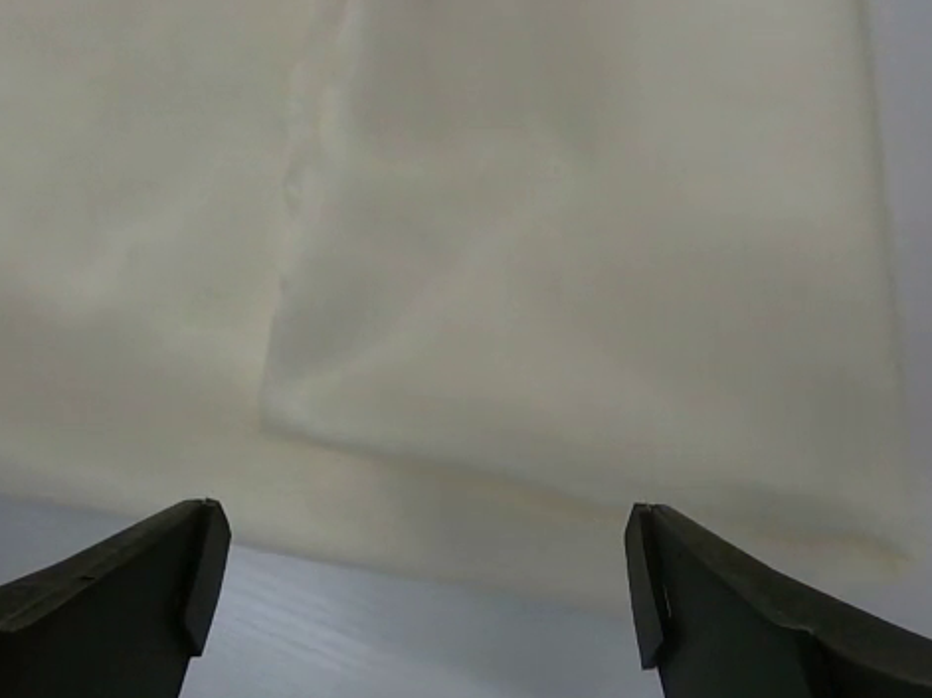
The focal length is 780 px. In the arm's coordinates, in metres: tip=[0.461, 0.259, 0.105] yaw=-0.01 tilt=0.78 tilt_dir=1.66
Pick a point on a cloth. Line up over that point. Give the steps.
Cloth: pixel (564, 263)
Spot straight below the gripper: (463, 459)
Error right in the picture ≈ 0.028 m
Error up in the picture ≈ 0.056 m
Picture right, in the arm's axes = (cos(yaw), sin(yaw)) = (cos(-0.01), sin(-0.01)) = (1.000, -0.010)
Picture up, in the arm's axes = (-sin(yaw), cos(yaw)) = (0.010, 1.000)
Move = error right · picture right + error up · picture up = 0.028 · (1.000, -0.010) + 0.056 · (0.010, 1.000) = (0.029, 0.056) m
Target = tip + move = (0.461, 0.259) + (0.029, 0.056) = (0.490, 0.315) m
Distance to move = √(0.029² + 0.056²) = 0.063 m
Lined up before moving (within 0.02 m)? 0.063 ≥ 0.02, so no
